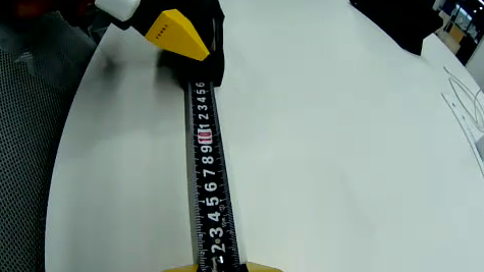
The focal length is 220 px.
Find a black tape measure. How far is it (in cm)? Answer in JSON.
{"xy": [214, 233], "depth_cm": 12.4}
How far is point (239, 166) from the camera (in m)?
0.16
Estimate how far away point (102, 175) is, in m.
0.16
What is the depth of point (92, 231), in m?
0.14
